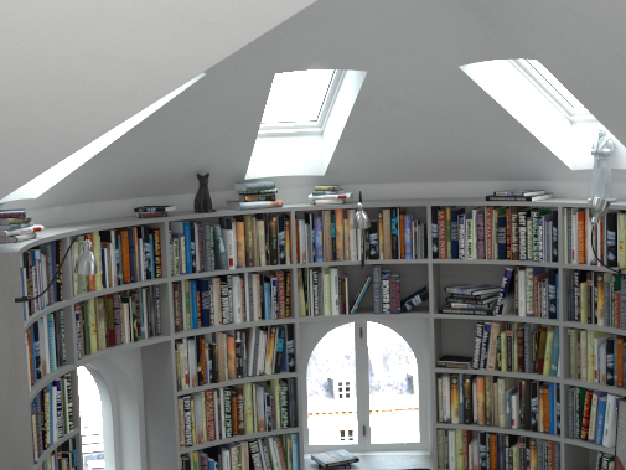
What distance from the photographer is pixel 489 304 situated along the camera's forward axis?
7.49m

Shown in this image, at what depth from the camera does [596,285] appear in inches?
276

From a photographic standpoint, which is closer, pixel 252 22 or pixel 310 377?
pixel 252 22

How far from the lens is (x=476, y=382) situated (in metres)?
7.57

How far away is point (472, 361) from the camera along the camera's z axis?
25.2ft

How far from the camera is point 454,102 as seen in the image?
6857 mm

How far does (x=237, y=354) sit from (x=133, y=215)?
1.18 meters

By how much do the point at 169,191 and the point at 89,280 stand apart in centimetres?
106

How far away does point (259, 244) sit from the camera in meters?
7.47

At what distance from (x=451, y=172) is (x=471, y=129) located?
62 cm

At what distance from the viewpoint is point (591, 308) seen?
7.04m

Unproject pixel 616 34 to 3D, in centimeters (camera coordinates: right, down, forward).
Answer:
(139, -92, 509)

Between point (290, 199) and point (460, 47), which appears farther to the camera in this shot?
point (290, 199)

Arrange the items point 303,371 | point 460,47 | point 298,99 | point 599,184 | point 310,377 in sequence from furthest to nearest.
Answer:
point 310,377, point 298,99, point 303,371, point 599,184, point 460,47

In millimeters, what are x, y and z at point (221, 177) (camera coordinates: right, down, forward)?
(-627, -389, 7484)

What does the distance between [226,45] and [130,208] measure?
12.5ft

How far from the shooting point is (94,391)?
2825cm

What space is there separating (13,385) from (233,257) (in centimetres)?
229

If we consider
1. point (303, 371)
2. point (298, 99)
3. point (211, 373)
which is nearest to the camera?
point (211, 373)

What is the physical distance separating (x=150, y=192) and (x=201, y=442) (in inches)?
67.1

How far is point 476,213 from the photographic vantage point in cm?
743

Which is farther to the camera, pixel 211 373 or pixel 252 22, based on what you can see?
pixel 211 373

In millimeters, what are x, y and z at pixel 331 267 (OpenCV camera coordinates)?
(129, 228, 7754)
